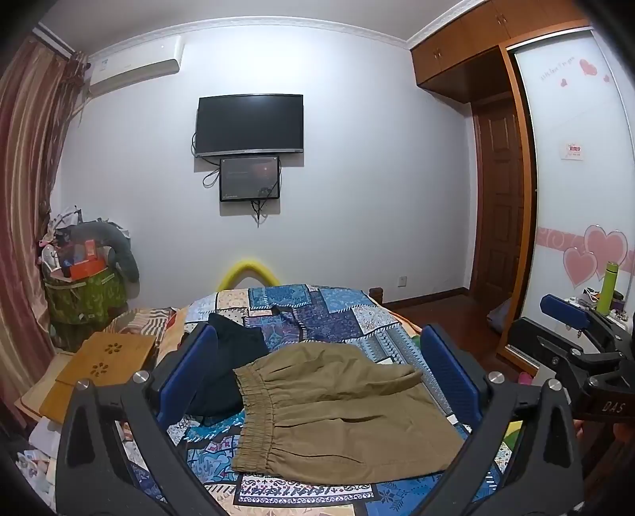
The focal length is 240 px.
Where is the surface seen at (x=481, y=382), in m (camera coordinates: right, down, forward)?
(0.058, 0.045, 0.063)

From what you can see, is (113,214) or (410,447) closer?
(410,447)

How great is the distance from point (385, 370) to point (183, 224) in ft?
5.012

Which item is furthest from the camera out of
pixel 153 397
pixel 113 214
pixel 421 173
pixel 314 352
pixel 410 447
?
pixel 421 173

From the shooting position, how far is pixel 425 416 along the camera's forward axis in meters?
0.368

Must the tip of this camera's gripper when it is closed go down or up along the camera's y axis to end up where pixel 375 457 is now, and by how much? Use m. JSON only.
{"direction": "down", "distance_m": 0.250}

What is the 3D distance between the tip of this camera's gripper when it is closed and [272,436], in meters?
0.300

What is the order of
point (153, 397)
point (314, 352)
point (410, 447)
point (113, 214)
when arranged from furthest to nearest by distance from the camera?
point (113, 214) > point (314, 352) > point (410, 447) > point (153, 397)

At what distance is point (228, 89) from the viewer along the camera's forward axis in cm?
135.4

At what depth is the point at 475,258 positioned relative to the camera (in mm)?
2120

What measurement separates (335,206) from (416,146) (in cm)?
92.2

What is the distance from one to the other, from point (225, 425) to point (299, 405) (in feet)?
0.524

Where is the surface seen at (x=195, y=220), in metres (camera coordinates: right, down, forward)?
(-0.834, -0.239, 1.502)

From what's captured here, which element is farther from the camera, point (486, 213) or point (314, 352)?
point (486, 213)

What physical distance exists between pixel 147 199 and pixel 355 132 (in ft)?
5.246

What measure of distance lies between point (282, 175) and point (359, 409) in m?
1.506

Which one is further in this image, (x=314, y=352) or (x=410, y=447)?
(x=314, y=352)

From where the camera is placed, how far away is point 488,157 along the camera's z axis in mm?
1793

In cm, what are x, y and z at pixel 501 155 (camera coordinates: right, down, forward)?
(168.0, -92.2, 164.0)

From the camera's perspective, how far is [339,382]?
47.2 centimetres

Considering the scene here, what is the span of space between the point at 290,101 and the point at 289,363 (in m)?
1.607

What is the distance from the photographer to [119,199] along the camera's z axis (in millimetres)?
1294

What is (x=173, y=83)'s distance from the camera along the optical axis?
47.88 inches

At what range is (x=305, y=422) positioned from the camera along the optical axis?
32.8 cm

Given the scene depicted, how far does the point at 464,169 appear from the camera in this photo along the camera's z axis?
79.53 inches

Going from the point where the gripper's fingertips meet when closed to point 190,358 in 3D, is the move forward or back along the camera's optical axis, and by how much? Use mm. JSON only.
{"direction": "back", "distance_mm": 47}

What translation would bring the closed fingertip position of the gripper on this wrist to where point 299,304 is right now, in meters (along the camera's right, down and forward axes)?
(-0.074, 0.153, 0.800)
